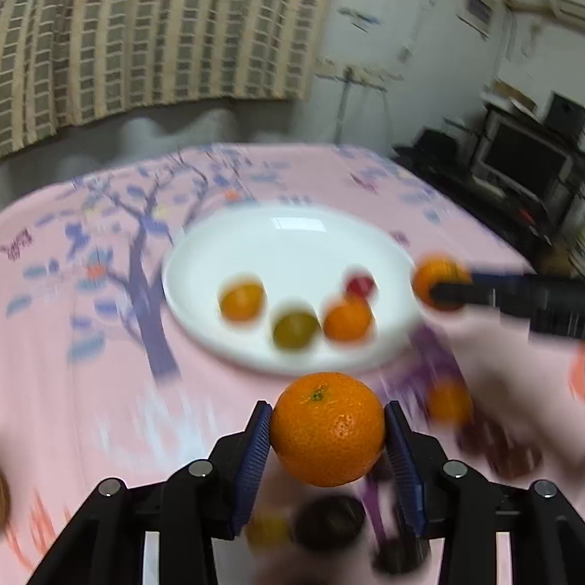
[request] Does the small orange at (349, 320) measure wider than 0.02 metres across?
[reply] Yes
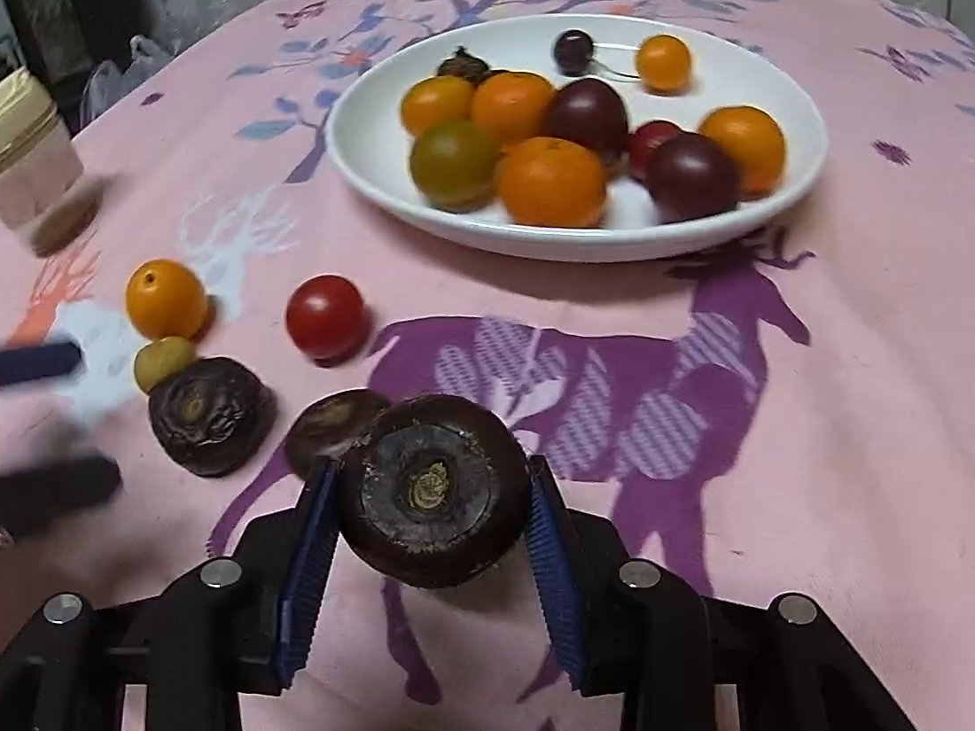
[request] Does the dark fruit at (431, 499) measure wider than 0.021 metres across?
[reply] Yes
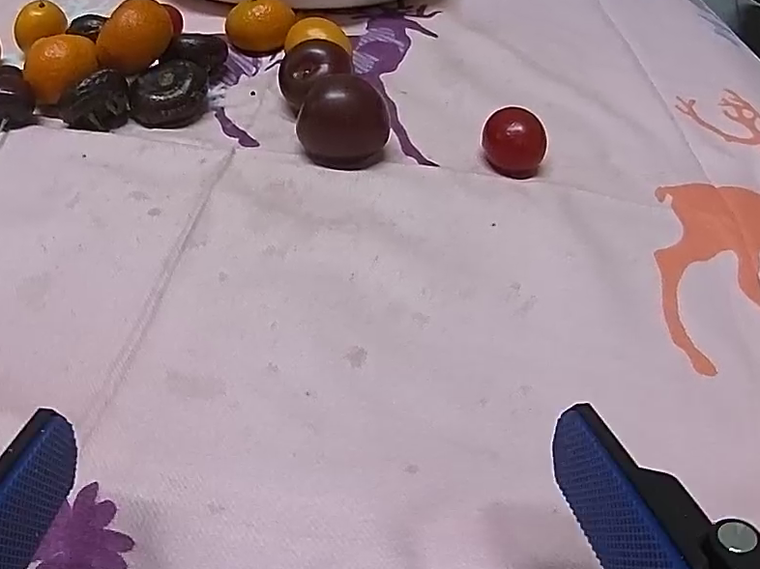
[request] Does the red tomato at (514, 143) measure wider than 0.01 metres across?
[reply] Yes
